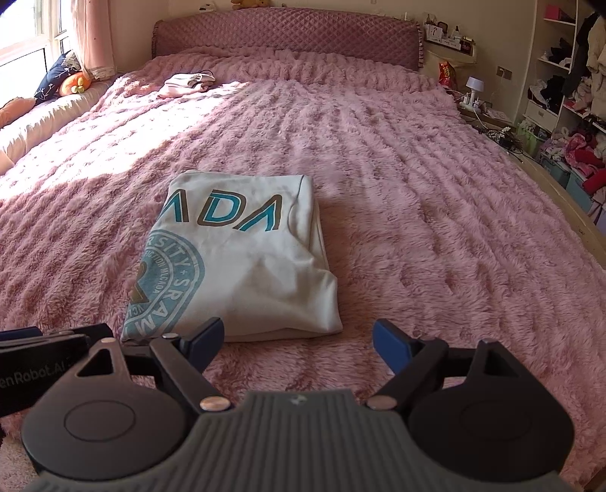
Question: Point x=293, y=24 is how far from the camera in centimetres? A rough figure will do. Digits only.
Answer: 154

Question: Which would the camera see as farther away: point x=134, y=207 or point x=265, y=265?
Answer: point x=134, y=207

Question: distance from camera to point x=527, y=241 in centimetres? A rough figure will do. Digits only.
Answer: 41

Question: For this photo, is point x=541, y=280 or point x=105, y=58 closer to the camera?
Answer: point x=541, y=280

Question: Q: distance between point x=541, y=280 and point x=105, y=58 in centimetres? A rough figure will do. Digits only.
Answer: 212

Question: Need depth of point x=307, y=101 from the camera. (in centimetres) A rough figure will do. Digits only.
Answer: 107

Question: Point x=293, y=24 to point x=307, y=101, how far in centimetres? A rough figure will do. Digits only.
Answer: 113

Question: How far apart, point to point, are point x=265, y=265 and point x=134, y=207 in centimetres? A rough figure will do. Digits only.
Answer: 32

